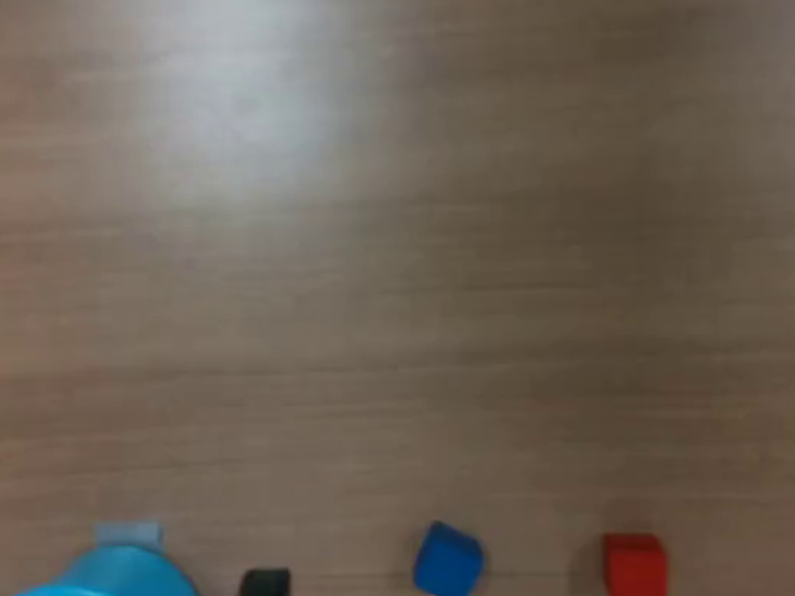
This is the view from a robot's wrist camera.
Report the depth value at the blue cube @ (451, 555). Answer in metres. ~0.445 m
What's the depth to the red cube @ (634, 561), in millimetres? ~439 mm
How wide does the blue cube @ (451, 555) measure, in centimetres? ~2.9 cm
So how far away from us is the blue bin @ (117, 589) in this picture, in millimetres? ~419 mm
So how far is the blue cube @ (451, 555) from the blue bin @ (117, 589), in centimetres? ~15.3 cm
